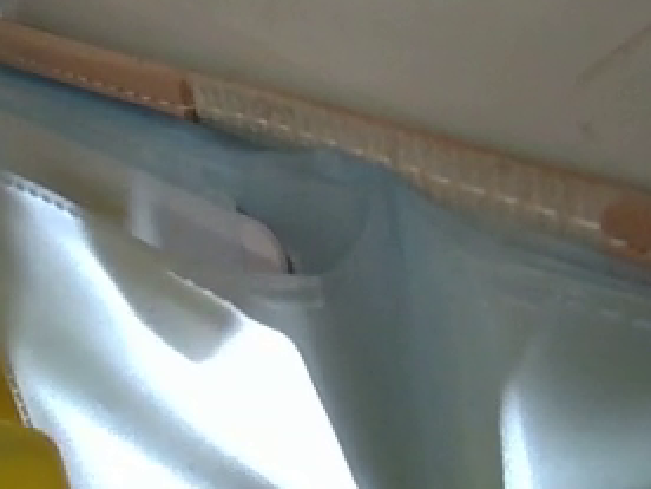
1. Estimate the camera's range to the surface at (373, 145).
7.3 cm
2. Is the surface at (449, 74) in excess of 13 cm from the lens? (Y/N)
N
3. How far is the surface at (430, 393) from me, looking through this camera?
7.3 cm
4. How far back from the lens is the surface at (465, 147)?
6.7 cm
5. Depth to the surface at (562, 239), please.
6.2 cm
6. Distance of the surface at (383, 334) from the lens?
7.4 cm
7. How far is the surface at (366, 55) from where the picture was taken?
7.2 cm
